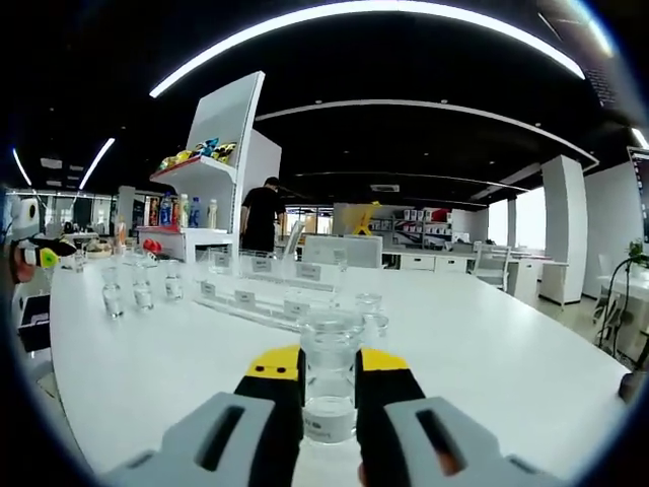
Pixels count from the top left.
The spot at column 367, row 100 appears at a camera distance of 235.2 cm.
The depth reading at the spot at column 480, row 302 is 50.3 cm.
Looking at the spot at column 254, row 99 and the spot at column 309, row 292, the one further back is the spot at column 254, row 99.
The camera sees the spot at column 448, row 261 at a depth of 217.9 cm.
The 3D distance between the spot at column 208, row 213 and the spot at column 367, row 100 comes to 243.0 cm.
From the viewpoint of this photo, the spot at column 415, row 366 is 24.3 cm away.
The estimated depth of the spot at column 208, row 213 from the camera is 110.0 cm.
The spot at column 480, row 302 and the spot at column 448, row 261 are 189.3 cm apart.
